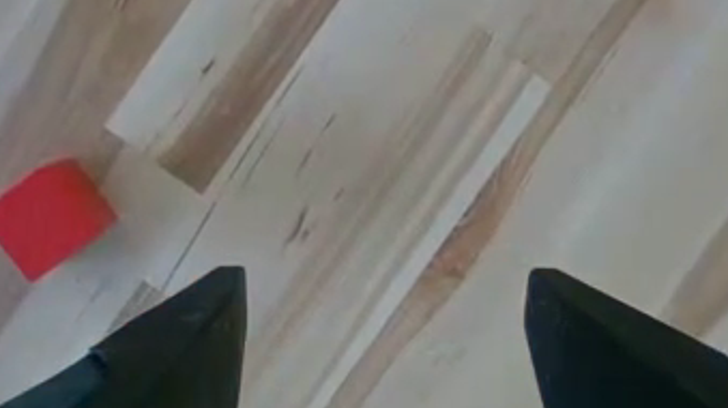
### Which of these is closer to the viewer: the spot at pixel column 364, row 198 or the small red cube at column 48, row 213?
The small red cube at column 48, row 213.

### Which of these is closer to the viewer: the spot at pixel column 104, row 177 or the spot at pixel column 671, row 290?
The spot at pixel column 104, row 177.

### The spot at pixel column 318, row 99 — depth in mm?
~259 mm.

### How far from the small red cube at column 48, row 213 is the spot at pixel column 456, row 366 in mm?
~164 mm.

